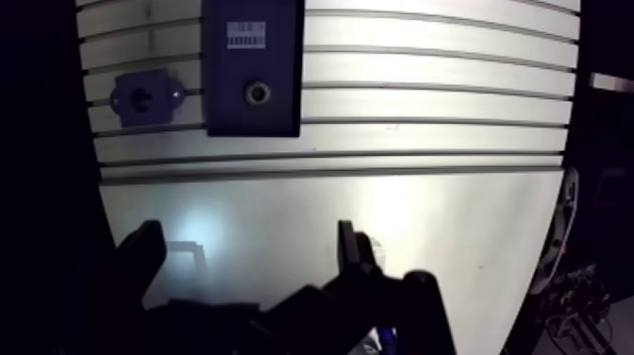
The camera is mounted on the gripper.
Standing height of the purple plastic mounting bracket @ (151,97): 0.9 inches
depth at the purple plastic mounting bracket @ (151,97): 17.6 inches
